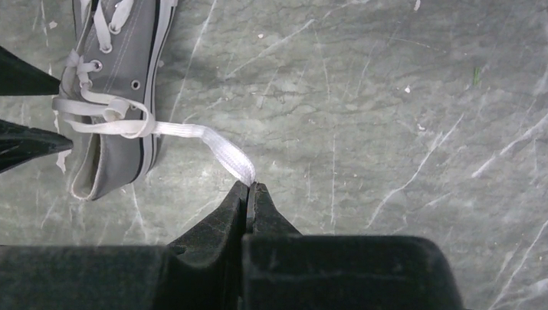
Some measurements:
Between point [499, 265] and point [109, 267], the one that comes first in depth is point [109, 267].
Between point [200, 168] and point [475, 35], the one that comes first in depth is point [475, 35].
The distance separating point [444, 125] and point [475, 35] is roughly 75 mm.
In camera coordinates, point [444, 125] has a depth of 289 mm.
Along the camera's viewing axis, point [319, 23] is 278 mm out.
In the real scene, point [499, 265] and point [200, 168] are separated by 301 mm, point to point.
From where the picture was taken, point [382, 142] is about 300 mm away.
